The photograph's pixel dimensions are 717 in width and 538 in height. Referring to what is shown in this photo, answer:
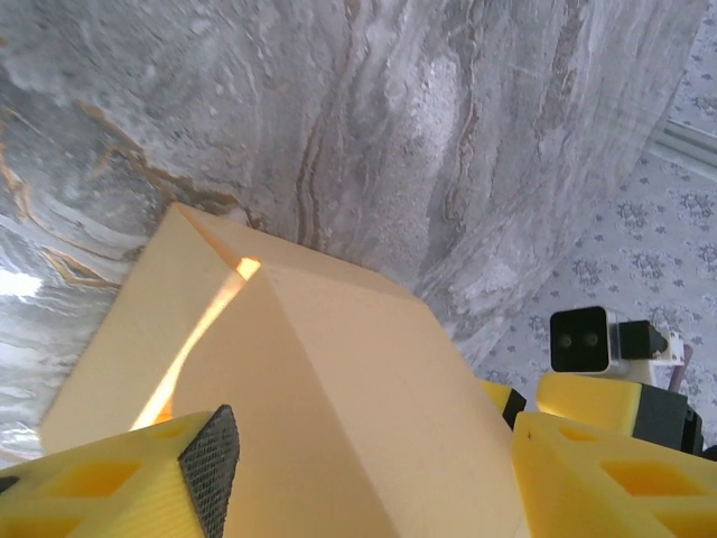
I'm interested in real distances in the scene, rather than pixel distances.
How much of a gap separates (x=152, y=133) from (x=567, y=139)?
13.71 inches

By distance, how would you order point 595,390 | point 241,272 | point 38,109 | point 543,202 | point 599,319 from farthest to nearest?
point 543,202, point 599,319, point 595,390, point 241,272, point 38,109

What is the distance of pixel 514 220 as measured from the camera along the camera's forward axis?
399 mm

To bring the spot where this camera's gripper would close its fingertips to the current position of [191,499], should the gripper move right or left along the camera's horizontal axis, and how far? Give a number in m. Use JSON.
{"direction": "left", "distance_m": 0.030}

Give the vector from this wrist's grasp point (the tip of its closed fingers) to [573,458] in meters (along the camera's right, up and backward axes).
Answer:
(0.031, 0.006, 0.025)

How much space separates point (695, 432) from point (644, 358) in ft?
0.184

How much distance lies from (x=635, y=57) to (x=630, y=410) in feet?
1.107

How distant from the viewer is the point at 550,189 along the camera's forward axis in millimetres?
423

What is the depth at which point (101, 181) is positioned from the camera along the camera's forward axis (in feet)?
0.407

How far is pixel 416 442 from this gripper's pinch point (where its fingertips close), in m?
0.052

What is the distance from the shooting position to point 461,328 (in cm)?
48.6

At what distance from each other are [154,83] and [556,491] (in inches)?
5.24

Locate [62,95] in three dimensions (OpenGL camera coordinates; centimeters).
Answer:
(-7.4, 4.2, -10.6)

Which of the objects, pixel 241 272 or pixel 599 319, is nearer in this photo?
pixel 241 272

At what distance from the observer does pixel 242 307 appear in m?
0.131

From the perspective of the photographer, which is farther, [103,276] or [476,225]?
[476,225]

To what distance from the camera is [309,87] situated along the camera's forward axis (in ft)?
0.513

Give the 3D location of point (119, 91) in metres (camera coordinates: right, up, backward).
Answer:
(-0.064, 0.047, -0.114)

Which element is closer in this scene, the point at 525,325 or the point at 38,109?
the point at 38,109

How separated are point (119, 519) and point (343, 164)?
0.524ft

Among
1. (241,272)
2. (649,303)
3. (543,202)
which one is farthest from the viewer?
(649,303)

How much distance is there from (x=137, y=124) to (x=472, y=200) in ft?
0.769

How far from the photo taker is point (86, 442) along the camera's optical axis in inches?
5.83

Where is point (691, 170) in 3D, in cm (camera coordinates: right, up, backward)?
(51.1, 15.4, -67.8)

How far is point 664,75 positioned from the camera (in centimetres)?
47.1

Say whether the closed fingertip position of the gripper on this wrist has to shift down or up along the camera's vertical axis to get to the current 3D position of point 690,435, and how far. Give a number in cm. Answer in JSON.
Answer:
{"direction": "down", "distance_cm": 4.1}

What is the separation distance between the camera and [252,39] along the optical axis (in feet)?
0.430
